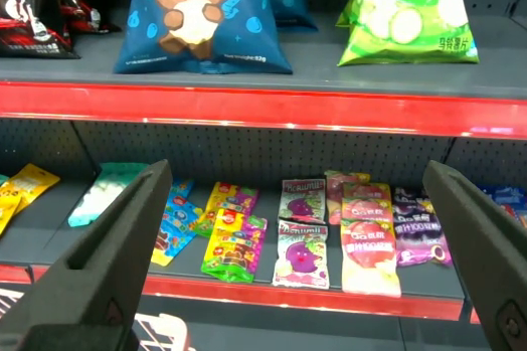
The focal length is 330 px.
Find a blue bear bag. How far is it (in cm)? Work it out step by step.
Position in the image: (200, 35)
Edge pixels: (126, 36), (277, 36)
Apparent size = 277 − 126 = 151 px
True size ≈ 17.2 cm
Distance from the camera = focal length × true size / apparent size = 330 × 17.2 / 151 = 37.6 cm
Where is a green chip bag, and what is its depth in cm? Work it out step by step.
Position in the image: (408, 30)
Edge pixels: (351, 32), (470, 29)
Apparent size = √((470 − 351)² + (32 − 29)²) = 119 px
True size ≈ 14.0 cm
Distance from the camera = focal length × true size / apparent size = 330 × 14.0 / 119 = 38.8 cm
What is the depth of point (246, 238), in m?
0.729
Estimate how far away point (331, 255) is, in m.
0.695
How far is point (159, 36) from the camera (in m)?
0.363
